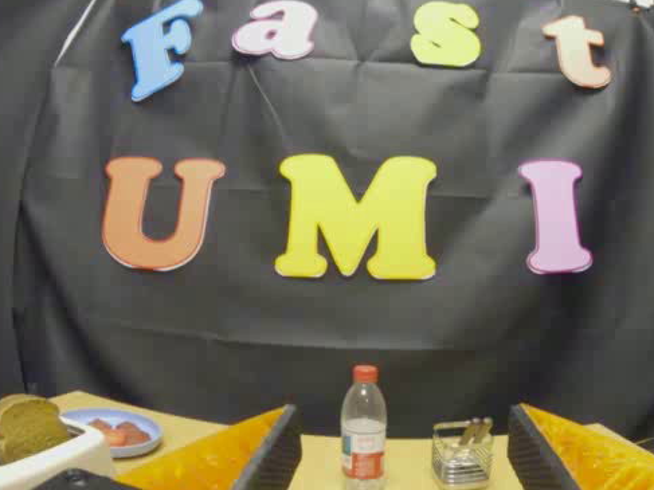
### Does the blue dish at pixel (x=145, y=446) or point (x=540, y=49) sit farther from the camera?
Point (x=540, y=49).

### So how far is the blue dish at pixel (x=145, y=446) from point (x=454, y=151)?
973 millimeters.

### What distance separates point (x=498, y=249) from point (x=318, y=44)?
767 millimeters.

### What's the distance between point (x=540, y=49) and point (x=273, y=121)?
776 millimeters.

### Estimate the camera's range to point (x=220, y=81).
1052 millimeters.

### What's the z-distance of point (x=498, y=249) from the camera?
932 millimeters.

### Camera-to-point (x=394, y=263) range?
957 millimeters.

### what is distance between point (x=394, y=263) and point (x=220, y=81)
704 millimeters.

